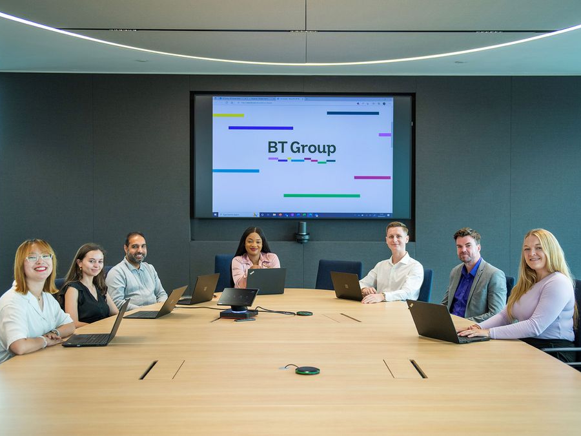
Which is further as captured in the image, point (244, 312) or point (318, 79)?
point (318, 79)

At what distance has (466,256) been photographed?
452 centimetres

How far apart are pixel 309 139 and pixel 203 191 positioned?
136 centimetres

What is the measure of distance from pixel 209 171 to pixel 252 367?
4.51 metres

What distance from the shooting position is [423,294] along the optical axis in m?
5.24

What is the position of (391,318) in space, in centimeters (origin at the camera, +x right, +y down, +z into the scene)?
(67, 66, 397)

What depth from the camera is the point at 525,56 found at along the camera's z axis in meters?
6.00

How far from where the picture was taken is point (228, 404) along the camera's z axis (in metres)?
2.18

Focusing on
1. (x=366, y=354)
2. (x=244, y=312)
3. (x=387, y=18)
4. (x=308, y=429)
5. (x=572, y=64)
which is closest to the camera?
(x=308, y=429)

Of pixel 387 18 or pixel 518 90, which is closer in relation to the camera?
pixel 387 18

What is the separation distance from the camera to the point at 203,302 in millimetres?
4806

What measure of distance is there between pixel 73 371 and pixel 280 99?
484cm

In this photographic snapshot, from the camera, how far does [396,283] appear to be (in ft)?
16.7

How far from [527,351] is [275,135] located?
4.48 metres

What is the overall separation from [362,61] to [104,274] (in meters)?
3.40

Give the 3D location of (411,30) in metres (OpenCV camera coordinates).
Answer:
(1.03, -1.60, 5.11)

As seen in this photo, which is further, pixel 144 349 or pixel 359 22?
pixel 359 22

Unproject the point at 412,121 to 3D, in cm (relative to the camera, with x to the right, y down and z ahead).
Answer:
(142, -111, 697)

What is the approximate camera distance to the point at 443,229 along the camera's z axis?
22.6 ft

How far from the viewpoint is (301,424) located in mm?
1964

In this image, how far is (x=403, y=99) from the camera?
6.96 meters

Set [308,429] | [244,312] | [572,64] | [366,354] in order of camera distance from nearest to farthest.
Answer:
[308,429], [366,354], [244,312], [572,64]

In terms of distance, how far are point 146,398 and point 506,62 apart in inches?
212
